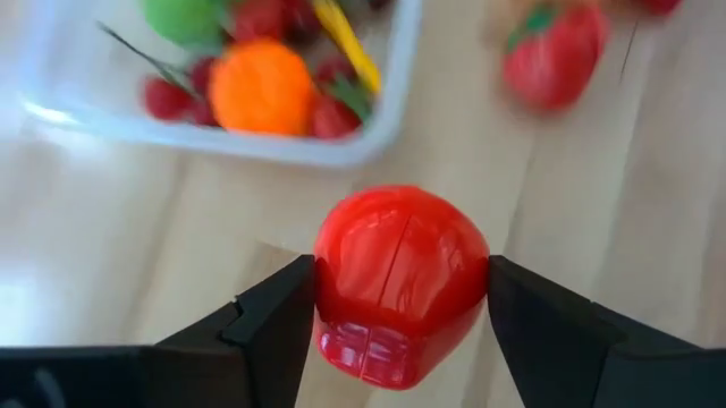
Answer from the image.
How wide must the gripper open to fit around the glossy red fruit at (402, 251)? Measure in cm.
5.0 centimetres.
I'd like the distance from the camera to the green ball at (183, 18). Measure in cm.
18.2 centimetres.
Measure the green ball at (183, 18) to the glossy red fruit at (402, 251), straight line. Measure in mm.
170 millimetres.
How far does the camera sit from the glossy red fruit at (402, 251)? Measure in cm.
9.7 centimetres.
